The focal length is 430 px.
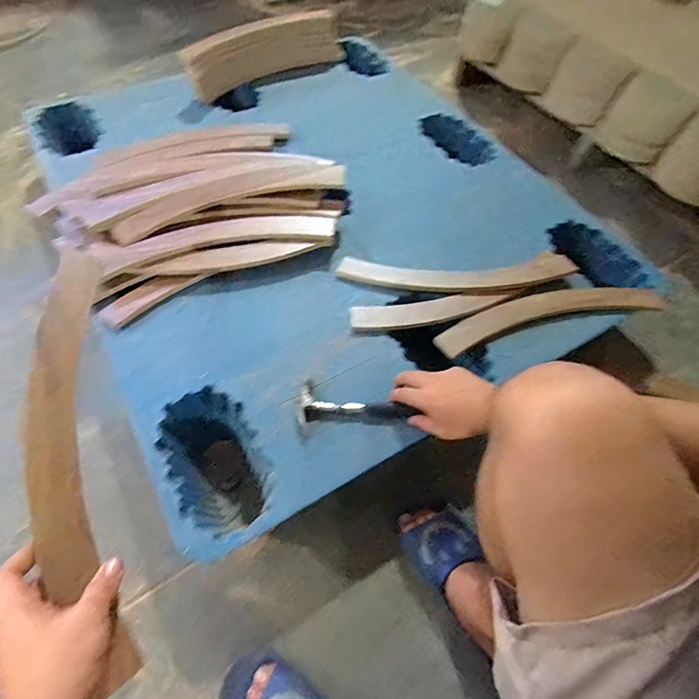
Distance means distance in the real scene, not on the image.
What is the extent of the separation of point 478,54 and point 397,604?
1.57 metres

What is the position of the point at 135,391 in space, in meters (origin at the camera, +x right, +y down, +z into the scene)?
(-0.333, 0.066, 0.677)

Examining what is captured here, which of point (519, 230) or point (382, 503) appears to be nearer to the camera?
point (382, 503)

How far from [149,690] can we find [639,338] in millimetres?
1082

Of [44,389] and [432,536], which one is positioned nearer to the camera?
[44,389]

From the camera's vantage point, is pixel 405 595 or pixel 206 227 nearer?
pixel 405 595

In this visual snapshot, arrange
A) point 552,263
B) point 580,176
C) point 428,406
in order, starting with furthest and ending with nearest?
point 580,176 → point 552,263 → point 428,406

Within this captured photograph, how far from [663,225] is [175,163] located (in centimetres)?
119.7

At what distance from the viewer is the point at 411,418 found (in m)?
0.67

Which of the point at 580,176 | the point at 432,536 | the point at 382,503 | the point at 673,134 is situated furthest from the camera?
the point at 580,176

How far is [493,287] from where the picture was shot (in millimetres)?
804

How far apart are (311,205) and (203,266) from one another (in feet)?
0.79

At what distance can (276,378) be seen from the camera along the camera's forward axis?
71.1 centimetres

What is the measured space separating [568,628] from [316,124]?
47.20 inches

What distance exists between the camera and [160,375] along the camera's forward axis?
70.4cm

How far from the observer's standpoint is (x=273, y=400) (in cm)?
68.6

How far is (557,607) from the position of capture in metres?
0.34

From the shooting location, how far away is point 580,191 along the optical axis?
133.8cm

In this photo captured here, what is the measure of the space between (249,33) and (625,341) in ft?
3.75

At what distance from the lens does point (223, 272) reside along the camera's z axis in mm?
838

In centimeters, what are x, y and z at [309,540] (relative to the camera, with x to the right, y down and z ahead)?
(-6.5, 31.0, 70.7)

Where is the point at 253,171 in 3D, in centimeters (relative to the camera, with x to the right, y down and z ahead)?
(-20.2, -37.4, 91.2)

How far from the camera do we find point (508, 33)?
4.160ft
